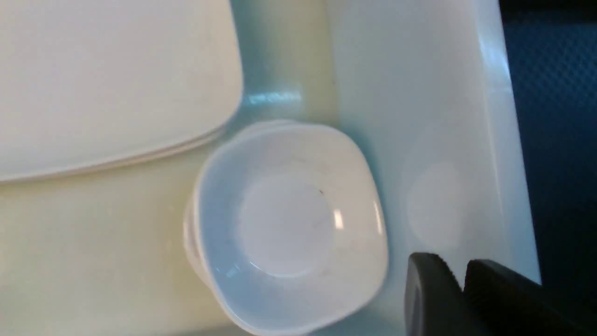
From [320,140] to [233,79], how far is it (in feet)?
0.24

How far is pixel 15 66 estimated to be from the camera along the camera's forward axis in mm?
262

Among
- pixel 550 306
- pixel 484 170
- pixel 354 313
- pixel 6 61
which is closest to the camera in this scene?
pixel 550 306

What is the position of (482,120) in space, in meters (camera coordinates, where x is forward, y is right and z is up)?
(0.216, 0.093, 0.027)

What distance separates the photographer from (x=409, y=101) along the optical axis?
0.863ft

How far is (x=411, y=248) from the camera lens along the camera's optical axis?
281mm

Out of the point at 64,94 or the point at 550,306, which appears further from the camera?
the point at 64,94

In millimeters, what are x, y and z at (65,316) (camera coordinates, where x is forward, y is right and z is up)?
(269, -150, -91)

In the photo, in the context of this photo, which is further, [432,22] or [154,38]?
[154,38]

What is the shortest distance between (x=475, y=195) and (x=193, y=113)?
0.18 m

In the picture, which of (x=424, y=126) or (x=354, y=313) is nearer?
(x=424, y=126)

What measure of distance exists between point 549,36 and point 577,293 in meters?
0.26

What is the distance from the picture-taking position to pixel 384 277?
288 millimetres

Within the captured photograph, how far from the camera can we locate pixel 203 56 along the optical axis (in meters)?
0.29

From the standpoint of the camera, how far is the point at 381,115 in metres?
0.29

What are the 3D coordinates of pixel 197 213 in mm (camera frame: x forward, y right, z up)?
(252, -61, -24)

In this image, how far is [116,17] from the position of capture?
0.922 feet

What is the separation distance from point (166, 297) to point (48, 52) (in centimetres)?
17.6

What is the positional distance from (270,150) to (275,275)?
0.280ft

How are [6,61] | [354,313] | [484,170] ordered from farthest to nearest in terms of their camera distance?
[354,313] > [6,61] > [484,170]

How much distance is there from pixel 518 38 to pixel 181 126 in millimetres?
342

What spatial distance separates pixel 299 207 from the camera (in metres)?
0.30

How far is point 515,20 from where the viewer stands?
41.7 centimetres
